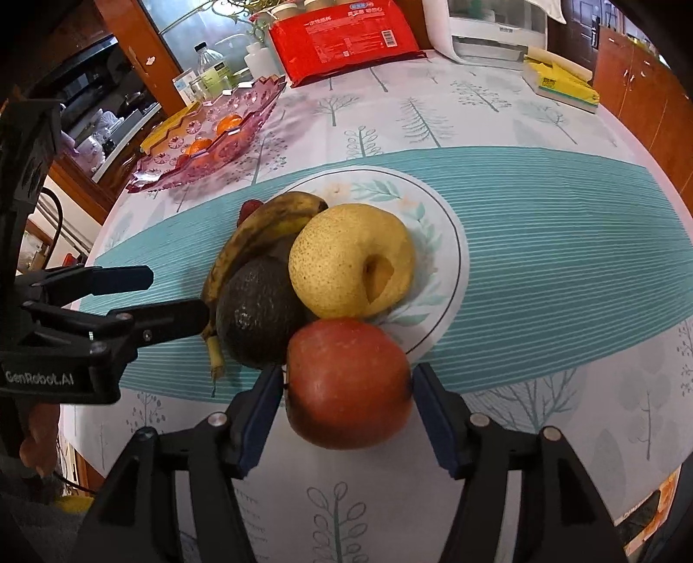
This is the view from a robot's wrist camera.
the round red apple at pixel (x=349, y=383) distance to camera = 10.0 centimeters
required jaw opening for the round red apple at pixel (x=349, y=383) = 5.4 centimeters
